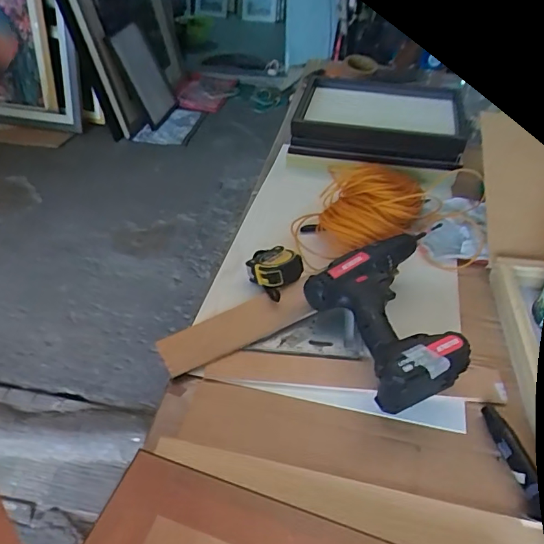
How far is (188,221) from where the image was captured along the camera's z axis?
212.0cm

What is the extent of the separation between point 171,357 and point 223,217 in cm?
154.1

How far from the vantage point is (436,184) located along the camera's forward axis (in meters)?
0.907

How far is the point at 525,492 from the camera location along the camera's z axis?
1.566 feet

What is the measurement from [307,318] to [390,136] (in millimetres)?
484

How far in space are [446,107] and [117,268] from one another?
1375mm

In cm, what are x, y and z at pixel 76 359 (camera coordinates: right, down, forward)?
(-63.1, 28.4, 157.1)

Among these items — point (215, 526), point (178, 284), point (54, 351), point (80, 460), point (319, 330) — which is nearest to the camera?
point (215, 526)

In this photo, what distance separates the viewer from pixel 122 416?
54.73 inches

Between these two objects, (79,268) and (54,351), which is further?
(79,268)

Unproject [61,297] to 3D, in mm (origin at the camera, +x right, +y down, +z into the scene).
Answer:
(-764, 93, 1760)

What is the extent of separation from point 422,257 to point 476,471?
0.345 m

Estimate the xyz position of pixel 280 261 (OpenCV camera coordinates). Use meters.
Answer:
(0.011, -0.015, 0.689)

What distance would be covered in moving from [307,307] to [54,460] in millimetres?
1014

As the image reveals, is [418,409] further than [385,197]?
No

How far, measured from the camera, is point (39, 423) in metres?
1.353

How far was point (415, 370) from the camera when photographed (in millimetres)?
507

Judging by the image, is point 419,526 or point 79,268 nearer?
point 419,526

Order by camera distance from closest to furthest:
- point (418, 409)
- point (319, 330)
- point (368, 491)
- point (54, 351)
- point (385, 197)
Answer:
point (368, 491)
point (418, 409)
point (319, 330)
point (385, 197)
point (54, 351)

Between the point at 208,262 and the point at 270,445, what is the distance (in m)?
1.393

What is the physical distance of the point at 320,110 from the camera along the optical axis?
3.222 ft

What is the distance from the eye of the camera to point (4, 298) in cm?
173.3

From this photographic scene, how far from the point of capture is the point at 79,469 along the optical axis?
1291 millimetres
